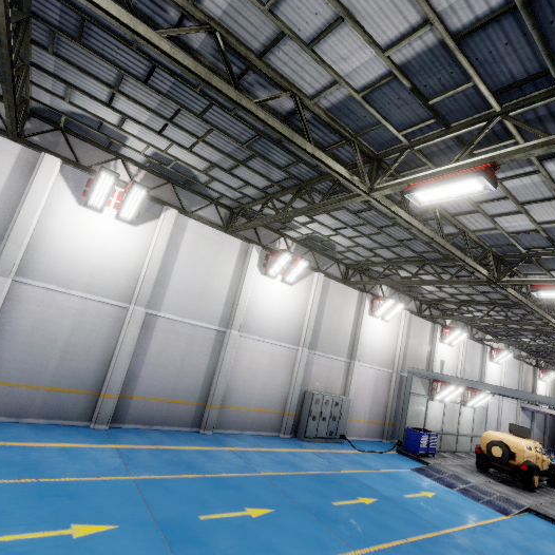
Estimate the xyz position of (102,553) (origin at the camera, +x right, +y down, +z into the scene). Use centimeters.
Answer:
(-291, 459, 580)

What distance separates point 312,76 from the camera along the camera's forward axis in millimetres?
6584

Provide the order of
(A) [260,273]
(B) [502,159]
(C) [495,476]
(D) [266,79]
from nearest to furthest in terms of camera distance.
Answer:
(B) [502,159]
(D) [266,79]
(A) [260,273]
(C) [495,476]

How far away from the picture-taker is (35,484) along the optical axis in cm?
730

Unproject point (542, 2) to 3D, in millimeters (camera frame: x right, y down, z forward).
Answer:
(3593, -3727, 4426)

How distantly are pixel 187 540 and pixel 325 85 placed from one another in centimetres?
935

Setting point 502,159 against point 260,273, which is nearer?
point 502,159

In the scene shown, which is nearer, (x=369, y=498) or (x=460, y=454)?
(x=369, y=498)

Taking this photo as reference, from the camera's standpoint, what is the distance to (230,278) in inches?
572

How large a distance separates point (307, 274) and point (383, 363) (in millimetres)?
8015

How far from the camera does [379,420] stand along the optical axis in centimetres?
2017

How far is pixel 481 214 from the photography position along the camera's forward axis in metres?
10.2

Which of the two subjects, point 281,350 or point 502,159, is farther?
point 281,350

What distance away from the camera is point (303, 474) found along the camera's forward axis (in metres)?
11.7

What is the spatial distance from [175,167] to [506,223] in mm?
11128

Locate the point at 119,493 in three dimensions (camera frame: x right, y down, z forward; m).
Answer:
(-3.54, 4.83, 7.76)

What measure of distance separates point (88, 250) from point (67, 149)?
3390mm

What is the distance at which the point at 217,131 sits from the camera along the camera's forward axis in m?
9.09

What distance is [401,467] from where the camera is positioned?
15.5m

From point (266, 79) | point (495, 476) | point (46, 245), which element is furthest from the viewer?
point (495, 476)

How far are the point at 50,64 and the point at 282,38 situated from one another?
618cm

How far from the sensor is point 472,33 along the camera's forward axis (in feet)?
16.3

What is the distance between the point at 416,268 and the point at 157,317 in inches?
481
